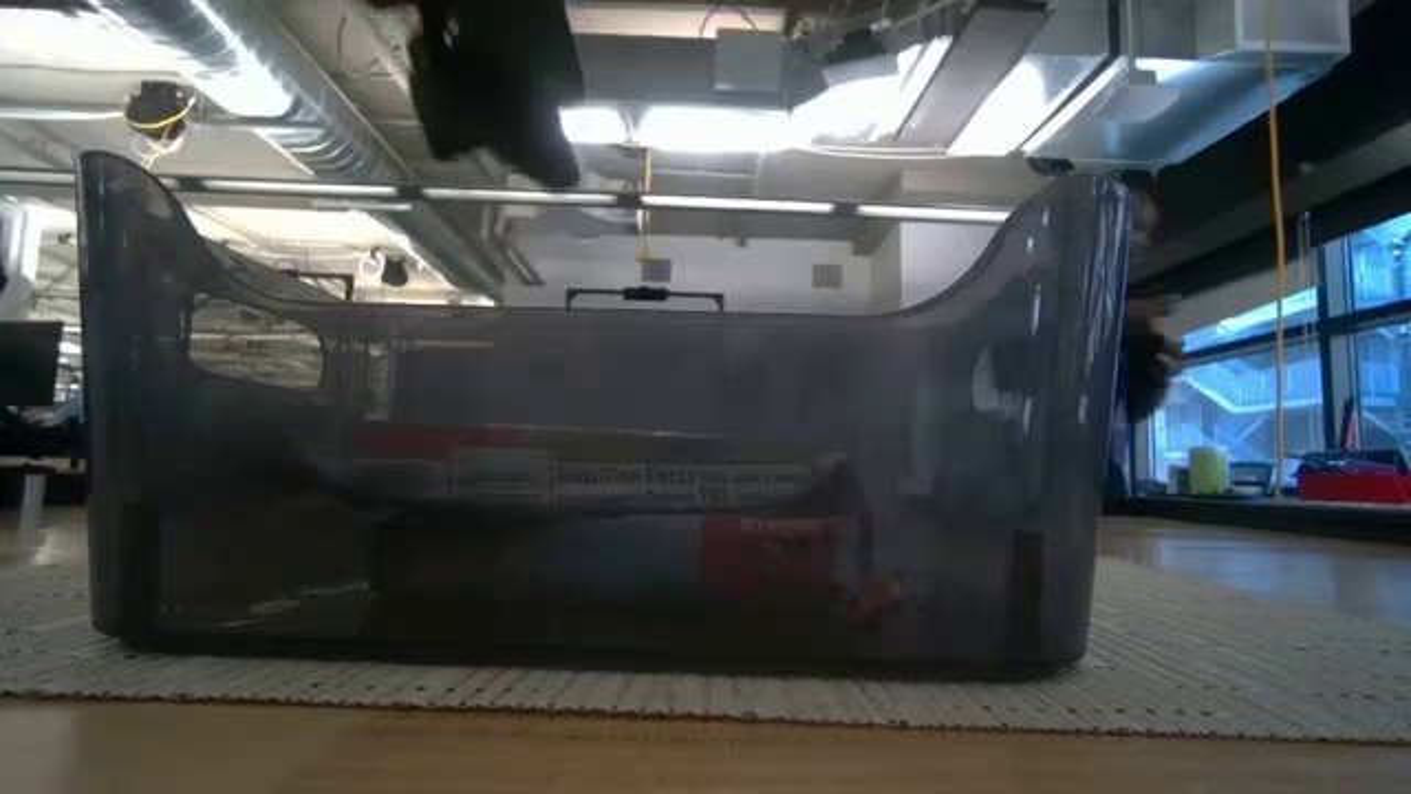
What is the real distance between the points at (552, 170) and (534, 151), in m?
0.010
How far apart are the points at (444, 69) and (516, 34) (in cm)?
7.2
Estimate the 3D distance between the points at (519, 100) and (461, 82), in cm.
2.2
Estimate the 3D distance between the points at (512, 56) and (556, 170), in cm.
4.7
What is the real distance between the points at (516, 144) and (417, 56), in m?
0.068
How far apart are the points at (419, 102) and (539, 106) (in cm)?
6.5
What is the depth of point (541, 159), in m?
0.244
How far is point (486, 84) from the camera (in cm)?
25.6
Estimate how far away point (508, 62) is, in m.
0.205
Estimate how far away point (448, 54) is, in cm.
26.4
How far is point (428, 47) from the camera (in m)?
0.264
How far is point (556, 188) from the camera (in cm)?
24.3
